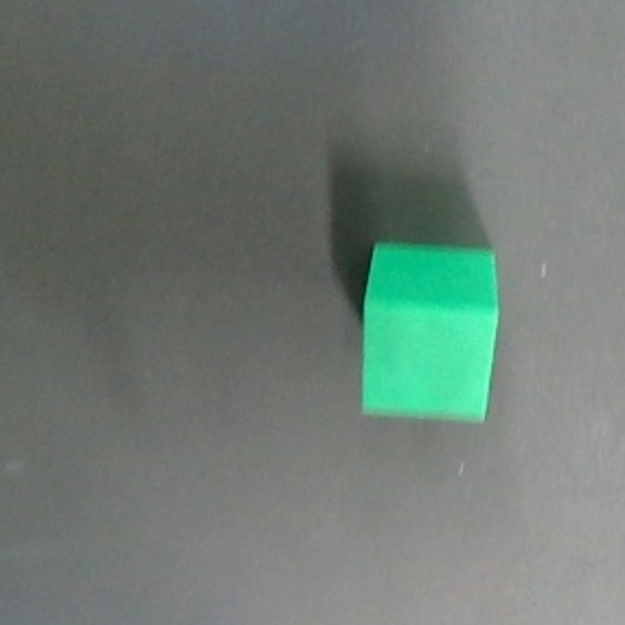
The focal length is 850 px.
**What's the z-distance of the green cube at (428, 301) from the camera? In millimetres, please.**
228 mm

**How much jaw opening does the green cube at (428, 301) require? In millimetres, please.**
35 mm

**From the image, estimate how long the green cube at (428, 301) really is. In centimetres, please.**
4.9 cm

